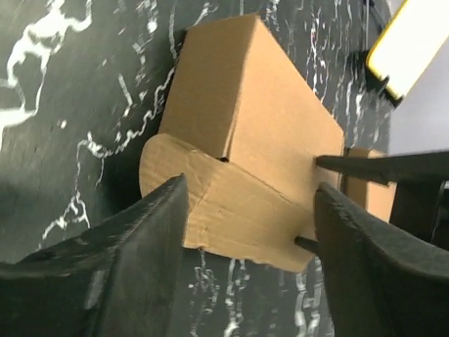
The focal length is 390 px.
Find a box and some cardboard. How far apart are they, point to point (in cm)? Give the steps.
Box: pixel (246, 128), depth ≈ 21.2 cm
Cardboard: pixel (374, 197), depth ≈ 55.0 cm
Gap in the image plane ≈ 19.8 cm
Depth gap = 55.0 − 21.2 = 33.8 cm
Straight-line distance = √(gap in the image plane² + depth gap²) = √(19.8² + 33.8²) = 39.2 cm
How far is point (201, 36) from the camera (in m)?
0.240
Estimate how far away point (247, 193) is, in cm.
22.2
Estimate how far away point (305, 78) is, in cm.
42.1
